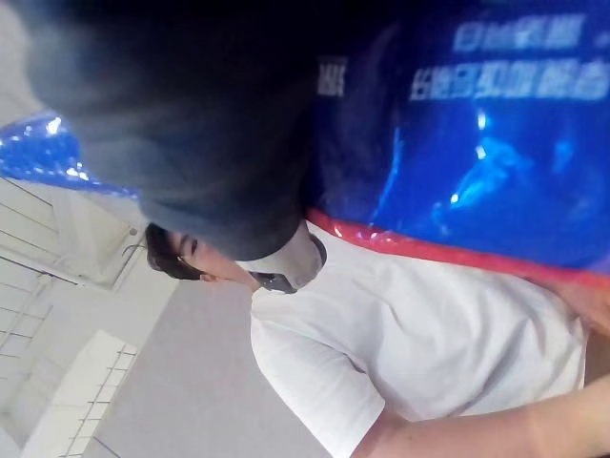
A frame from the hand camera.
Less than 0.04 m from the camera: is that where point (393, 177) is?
no

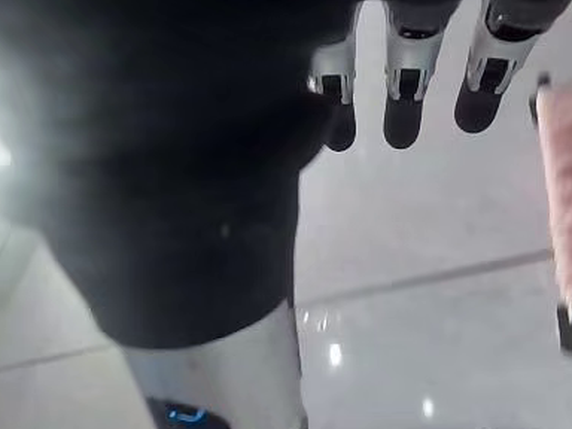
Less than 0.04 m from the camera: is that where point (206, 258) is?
no

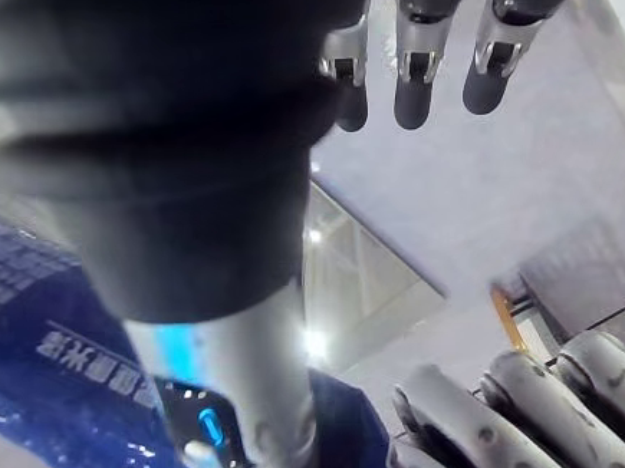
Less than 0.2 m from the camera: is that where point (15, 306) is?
yes

